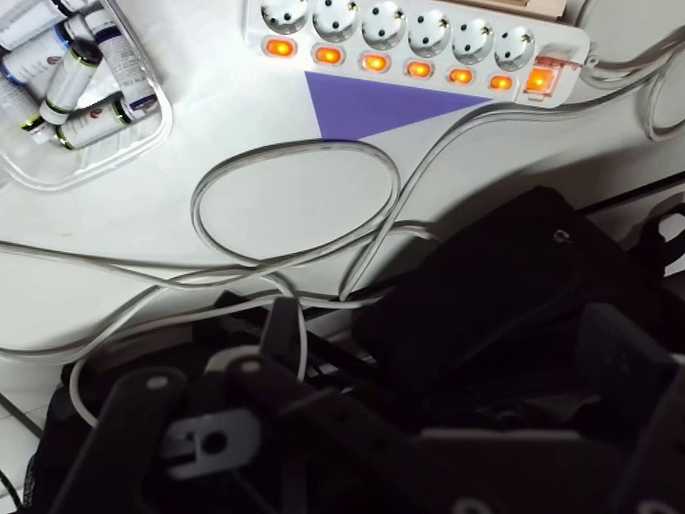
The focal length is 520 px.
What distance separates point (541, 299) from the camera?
0.492 m
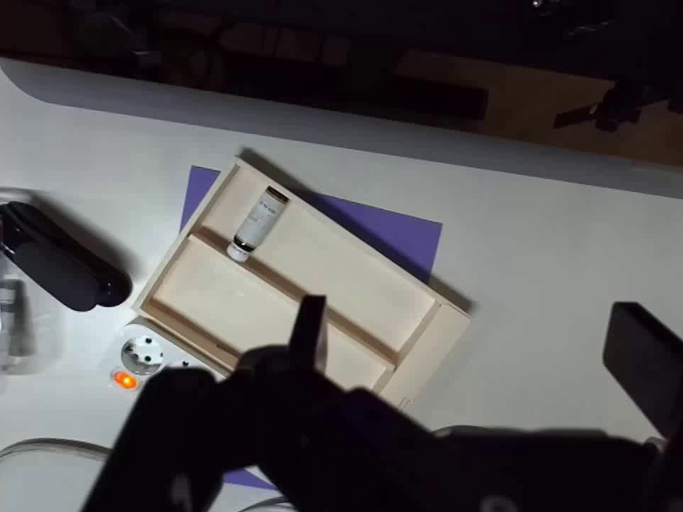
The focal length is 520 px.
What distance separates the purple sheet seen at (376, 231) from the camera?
0.528 m
